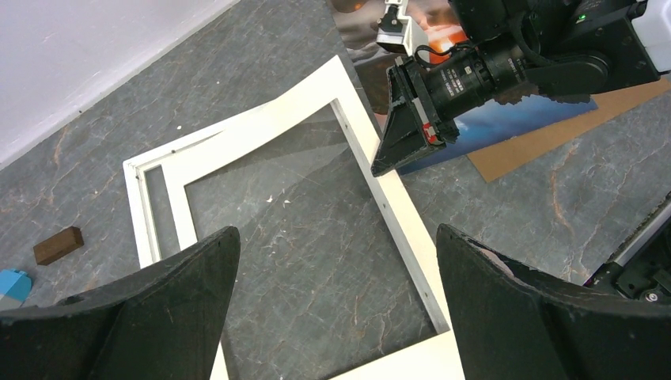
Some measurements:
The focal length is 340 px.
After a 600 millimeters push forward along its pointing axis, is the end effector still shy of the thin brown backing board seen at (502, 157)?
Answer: no
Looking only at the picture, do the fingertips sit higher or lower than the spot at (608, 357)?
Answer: higher
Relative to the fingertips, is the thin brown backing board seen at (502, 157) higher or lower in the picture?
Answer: higher
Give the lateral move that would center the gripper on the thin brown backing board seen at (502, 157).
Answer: 225 millimeters to the right
